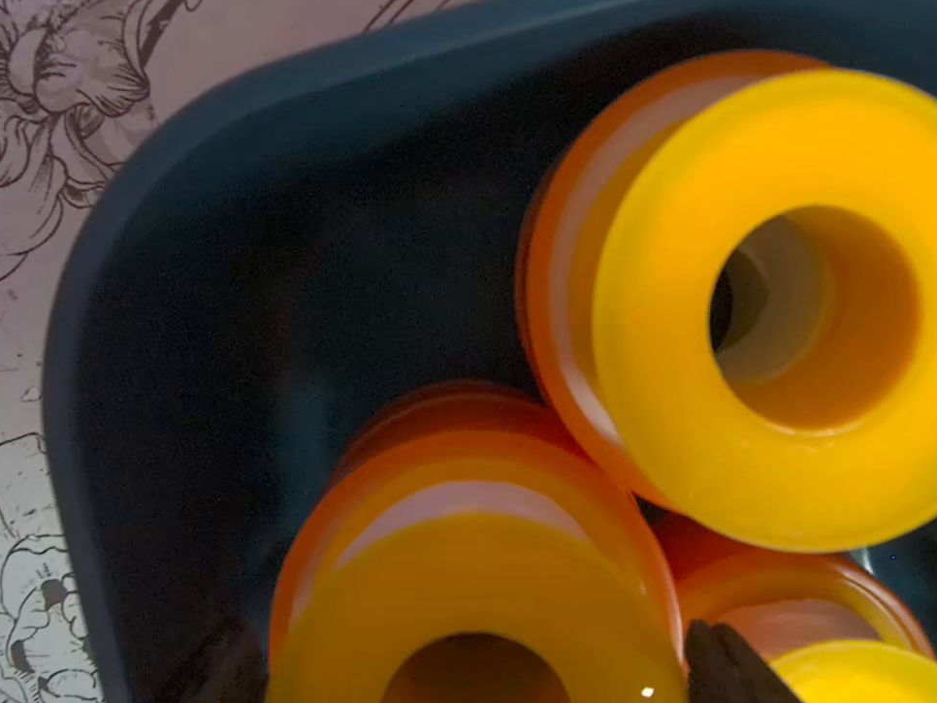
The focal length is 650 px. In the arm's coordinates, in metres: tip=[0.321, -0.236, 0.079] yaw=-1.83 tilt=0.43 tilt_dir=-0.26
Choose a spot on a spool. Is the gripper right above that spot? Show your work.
Spool: pixel (815, 435)
Going straight down, the gripper lands at: (479, 490)
Gap right in the image ≈ 0.045 m
Gap up in the image ≈ 0.032 m
Image right, in the arm's axes = (cos(yaw), sin(yaw)) = (cos(-1.83), sin(-1.83)) = (-0.256, -0.967)
Image up, in the arm's axes = (-sin(yaw), cos(yaw)) = (0.967, -0.256)
Move = gap right × image right + gap up × image up = 0.045 × (-0.256, -0.967) + 0.032 × (0.967, -0.256) = (0.019, -0.052) m
New position = tip + move = (0.321, -0.236) + (0.019, -0.052) = (0.340, -0.288) m
Length of the move = √(0.019² + (-0.052)²) = 0.055 m
Lined up (within 0.02 m)? 0.055 ≥ 0.02, so no
